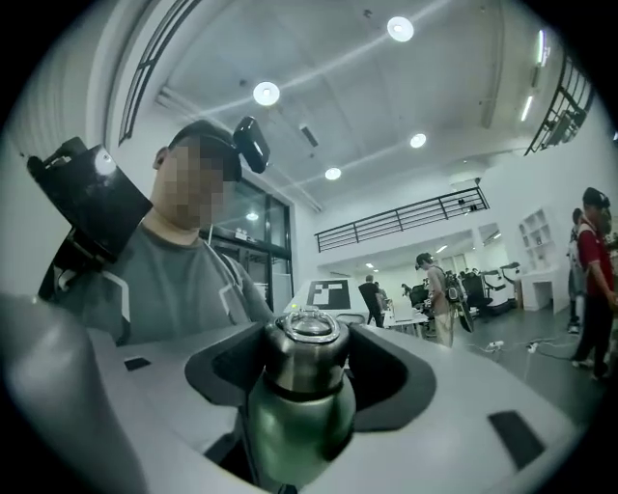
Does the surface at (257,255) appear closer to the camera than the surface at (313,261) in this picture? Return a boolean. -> True
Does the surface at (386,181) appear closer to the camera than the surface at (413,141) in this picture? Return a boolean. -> False
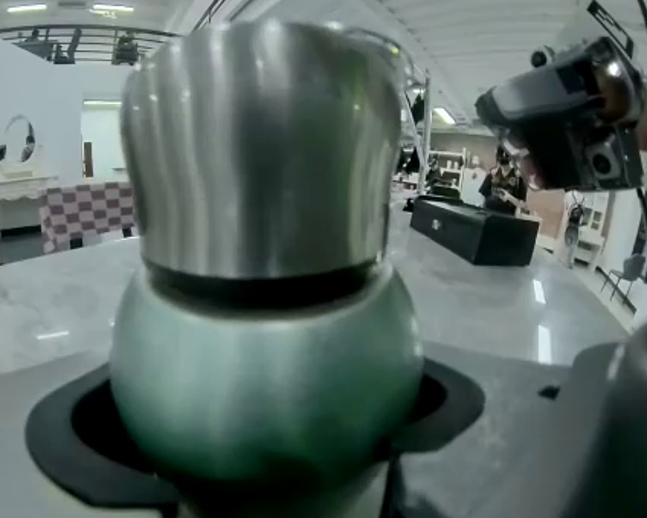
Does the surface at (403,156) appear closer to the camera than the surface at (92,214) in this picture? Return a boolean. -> False
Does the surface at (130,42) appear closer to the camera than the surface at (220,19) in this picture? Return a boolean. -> False
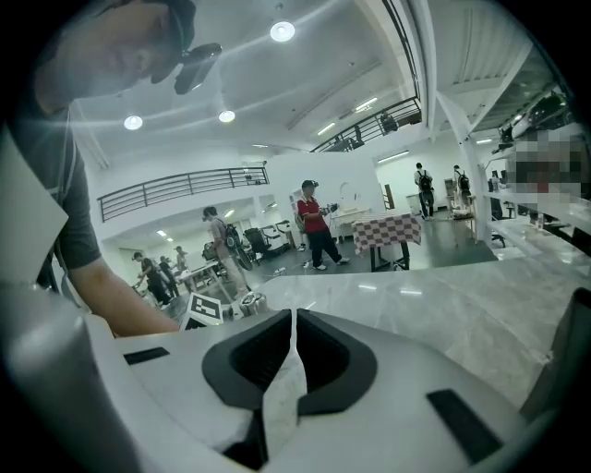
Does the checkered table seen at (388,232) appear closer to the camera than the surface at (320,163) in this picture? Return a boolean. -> True
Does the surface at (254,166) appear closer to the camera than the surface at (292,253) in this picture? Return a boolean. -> False
